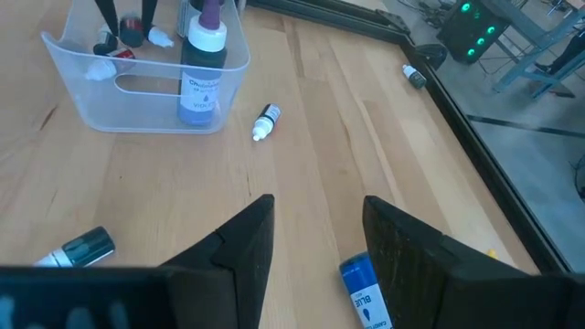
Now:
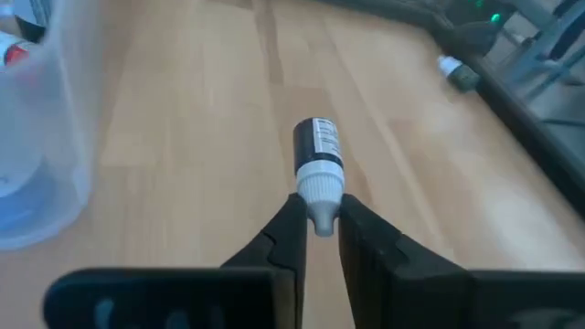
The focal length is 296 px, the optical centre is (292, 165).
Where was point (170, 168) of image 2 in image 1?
[254, 112]
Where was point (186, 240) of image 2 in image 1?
[265, 140]
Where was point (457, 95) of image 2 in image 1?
[413, 90]
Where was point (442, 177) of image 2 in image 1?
[391, 132]
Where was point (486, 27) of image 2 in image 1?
[438, 47]
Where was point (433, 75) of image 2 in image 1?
[400, 76]
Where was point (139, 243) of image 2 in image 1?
[247, 139]
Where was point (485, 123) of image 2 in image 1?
[427, 108]
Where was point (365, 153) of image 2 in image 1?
[348, 116]
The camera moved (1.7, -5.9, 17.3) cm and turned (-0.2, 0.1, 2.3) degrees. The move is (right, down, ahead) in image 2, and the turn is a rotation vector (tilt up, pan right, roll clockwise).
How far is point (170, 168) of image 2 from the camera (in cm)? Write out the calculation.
Same point in image 1: (254, 112)
Lens distortion: small
Without the rotation = (254, 112) rotated by (0.2, -0.1, -2.3) degrees = (251, 113)
Parallax in x = 251 − 170 = 81 px
Pixels from centre = 251 − 292 = -41 px
Depth = (focal length × move right − pixels from centre × move ahead) / parallax = (296 × 1.7 − (-41) × 17.3) / 81 = (503.2 − (-709.3)) / 81 = 1212.5 / 81 = 15.0 cm
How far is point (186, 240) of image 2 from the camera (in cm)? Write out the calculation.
Same point in image 1: (265, 140)
Lens distortion: small
Without the rotation = (265, 140) rotated by (0.2, -0.1, -2.3) degrees = (263, 140)
Parallax in y = 140 − 240 = -100 px
Pixels from centre = 140 − 165 = -25 px
Depth = (focal length × move down − pixels from centre × move ahead) / parallax = (296 × (-5.9) − (-25) × 17.3) / (-100) = (-1746.4 − (-432.5)) / (-100) = -1313.9 / (-100) = 13.1 cm
